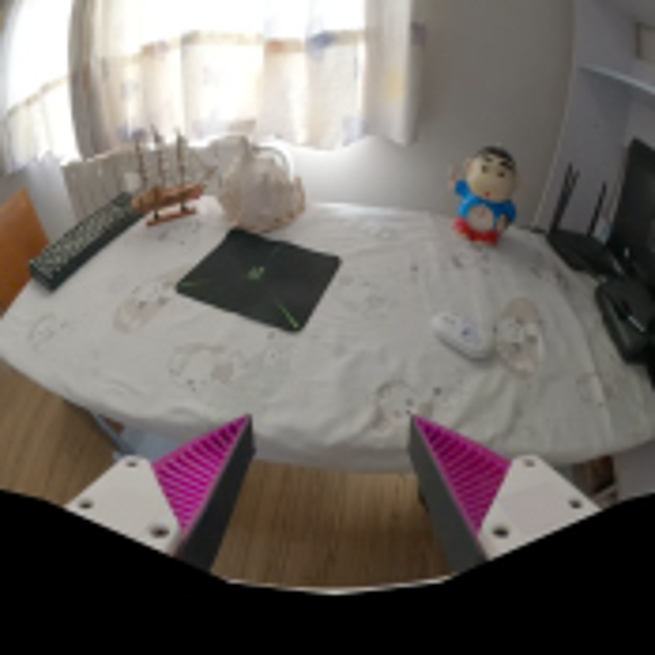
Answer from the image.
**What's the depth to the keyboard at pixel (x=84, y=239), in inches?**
22.7 inches.

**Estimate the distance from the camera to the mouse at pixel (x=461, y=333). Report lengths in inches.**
18.7 inches.

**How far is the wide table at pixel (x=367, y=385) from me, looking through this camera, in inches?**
17.1 inches.

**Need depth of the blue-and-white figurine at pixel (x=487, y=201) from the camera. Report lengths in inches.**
23.8 inches.

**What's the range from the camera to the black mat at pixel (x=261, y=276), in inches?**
22.5 inches.

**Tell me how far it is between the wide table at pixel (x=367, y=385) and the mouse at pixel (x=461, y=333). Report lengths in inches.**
6.7 inches.

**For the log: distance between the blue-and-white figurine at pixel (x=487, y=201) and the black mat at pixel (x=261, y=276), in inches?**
19.3 inches.

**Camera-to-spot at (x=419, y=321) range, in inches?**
20.4 inches.

